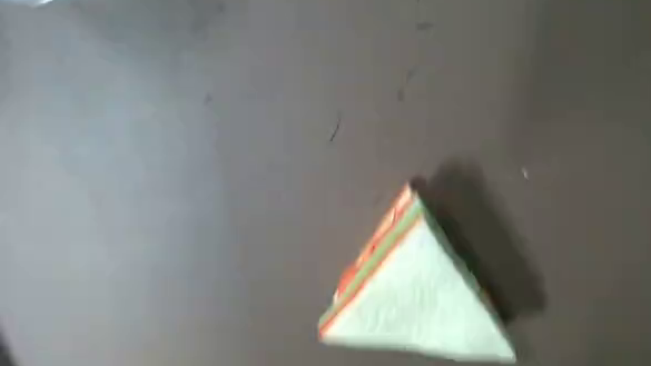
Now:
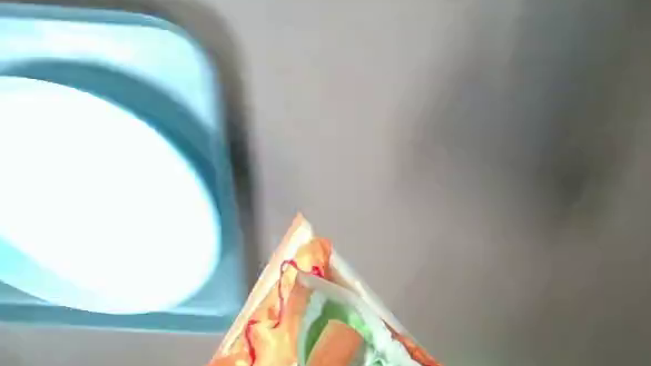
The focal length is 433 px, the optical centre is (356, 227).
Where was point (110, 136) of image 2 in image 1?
out of view
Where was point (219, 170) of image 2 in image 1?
out of view
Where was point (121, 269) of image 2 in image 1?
out of view
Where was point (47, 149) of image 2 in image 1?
out of view
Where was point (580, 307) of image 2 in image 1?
out of view
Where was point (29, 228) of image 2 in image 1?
out of view
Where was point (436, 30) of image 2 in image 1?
[66, 210]
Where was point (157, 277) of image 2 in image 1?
out of view
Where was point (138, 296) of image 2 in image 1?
out of view
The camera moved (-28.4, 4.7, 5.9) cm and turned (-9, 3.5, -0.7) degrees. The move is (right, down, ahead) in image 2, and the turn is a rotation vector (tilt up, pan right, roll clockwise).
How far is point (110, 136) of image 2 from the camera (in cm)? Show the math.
Match in image 1: out of view, so can't triangulate
Estimated depth: about 24.8 cm
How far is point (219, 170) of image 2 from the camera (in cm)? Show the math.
Match in image 1: out of view, so can't triangulate
Estimated depth: about 28.7 cm
